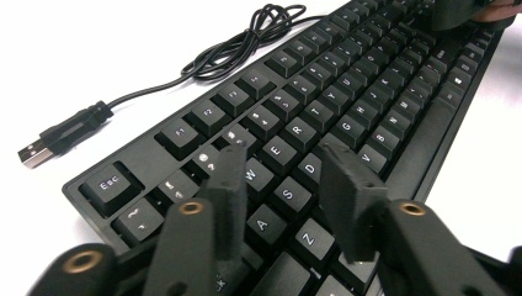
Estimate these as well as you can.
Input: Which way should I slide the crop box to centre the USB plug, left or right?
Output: Left
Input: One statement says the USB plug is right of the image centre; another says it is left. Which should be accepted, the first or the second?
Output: The second
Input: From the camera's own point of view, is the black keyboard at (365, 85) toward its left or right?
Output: Right
